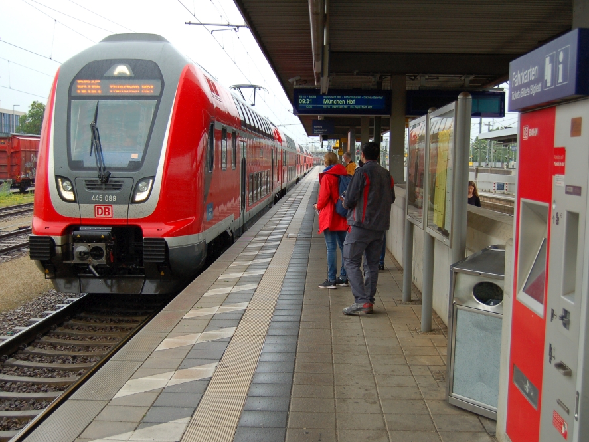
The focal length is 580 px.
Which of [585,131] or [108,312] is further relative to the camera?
[108,312]

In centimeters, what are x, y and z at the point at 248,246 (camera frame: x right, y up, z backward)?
(-86, -48, -1084)

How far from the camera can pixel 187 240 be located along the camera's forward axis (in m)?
7.22

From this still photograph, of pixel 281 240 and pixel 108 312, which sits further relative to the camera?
pixel 281 240

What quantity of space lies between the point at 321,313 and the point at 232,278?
2045mm

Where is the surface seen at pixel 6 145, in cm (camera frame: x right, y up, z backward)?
(-1403, 365, -2810)

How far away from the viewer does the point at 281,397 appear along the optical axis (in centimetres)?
390

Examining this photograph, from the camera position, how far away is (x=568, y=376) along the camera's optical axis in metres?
2.35

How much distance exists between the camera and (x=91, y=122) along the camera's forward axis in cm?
723

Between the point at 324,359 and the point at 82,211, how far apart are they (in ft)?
12.8

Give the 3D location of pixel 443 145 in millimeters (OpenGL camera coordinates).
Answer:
(1188, 602, -4625)

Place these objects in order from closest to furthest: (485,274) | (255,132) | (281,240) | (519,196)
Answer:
(519,196) < (485,274) < (281,240) < (255,132)

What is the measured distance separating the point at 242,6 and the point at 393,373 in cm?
507

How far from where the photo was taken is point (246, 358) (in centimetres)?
467

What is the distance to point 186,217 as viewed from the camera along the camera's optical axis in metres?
7.26

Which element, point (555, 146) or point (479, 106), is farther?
point (479, 106)

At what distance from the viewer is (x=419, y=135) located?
5672mm

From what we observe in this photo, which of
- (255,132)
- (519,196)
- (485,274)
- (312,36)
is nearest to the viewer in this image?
(519,196)

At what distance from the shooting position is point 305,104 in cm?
1227

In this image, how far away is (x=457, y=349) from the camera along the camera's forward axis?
3.72m

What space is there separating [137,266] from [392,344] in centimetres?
359

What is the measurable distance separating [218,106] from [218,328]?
448 cm

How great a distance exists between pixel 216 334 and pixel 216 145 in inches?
160
